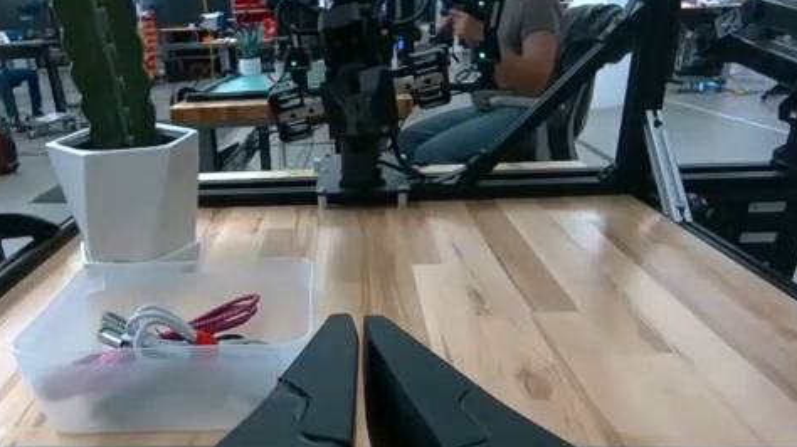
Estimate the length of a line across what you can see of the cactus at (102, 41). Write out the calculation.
Physical size ≈ 6.8 cm
Edges: (65, 51), (137, 33)
Apparent size = √((137 - 65)² + (51 - 33)²) = 74 px
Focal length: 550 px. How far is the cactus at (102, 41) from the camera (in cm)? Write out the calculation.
Distance = focal length × physical size / apparent size = 550 × 6.8 / 74 = 50.5 cm
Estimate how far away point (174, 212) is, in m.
0.552
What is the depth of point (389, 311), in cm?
48.5
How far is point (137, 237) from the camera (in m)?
0.542
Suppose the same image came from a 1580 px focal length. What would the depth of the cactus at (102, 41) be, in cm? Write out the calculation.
Distance = focal length × physical size / apparent size = 1580 × 6.8 / 74 = 145.2 cm
